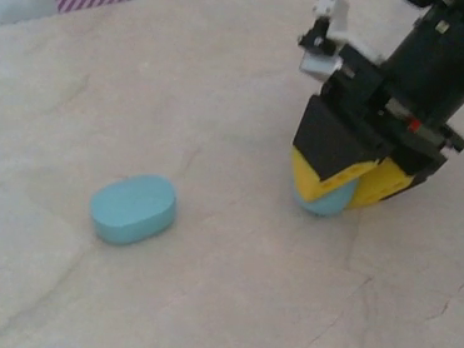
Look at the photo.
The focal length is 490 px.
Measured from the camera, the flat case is 33.1 cm away.
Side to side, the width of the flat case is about 5.6 cm.
